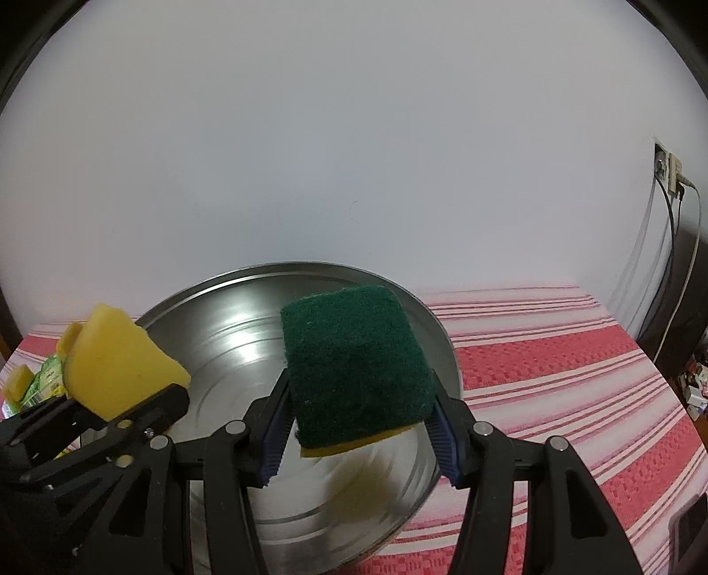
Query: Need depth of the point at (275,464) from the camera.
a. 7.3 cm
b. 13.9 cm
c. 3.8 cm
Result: a
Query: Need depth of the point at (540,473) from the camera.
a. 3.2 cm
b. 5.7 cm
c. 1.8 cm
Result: b
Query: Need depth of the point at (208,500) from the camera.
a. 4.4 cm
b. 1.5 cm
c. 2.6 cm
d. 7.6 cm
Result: a
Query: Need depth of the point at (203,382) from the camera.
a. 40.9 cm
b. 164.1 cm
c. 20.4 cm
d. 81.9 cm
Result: c
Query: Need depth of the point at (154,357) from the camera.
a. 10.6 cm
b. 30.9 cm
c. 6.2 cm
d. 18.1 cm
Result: a
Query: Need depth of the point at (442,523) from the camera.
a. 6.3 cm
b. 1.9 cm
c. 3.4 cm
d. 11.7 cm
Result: d
